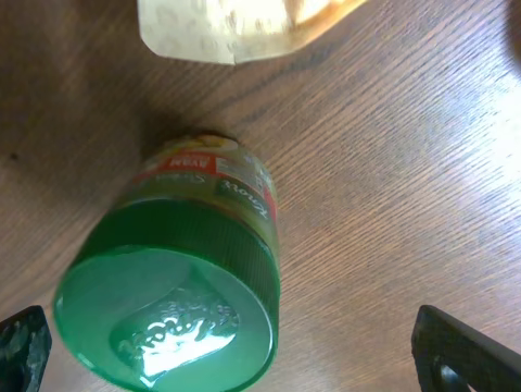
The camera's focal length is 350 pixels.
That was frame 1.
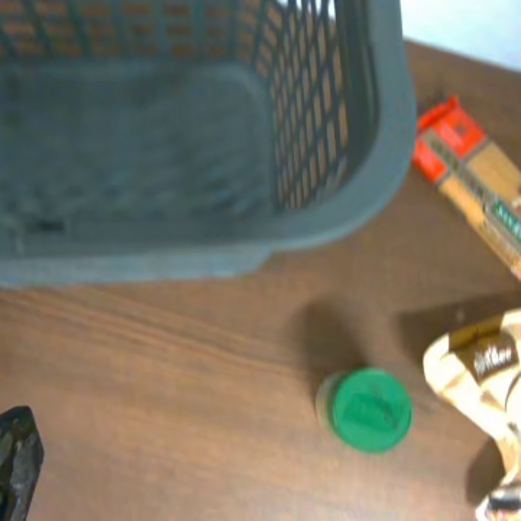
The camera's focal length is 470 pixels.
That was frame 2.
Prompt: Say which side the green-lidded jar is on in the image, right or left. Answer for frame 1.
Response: left

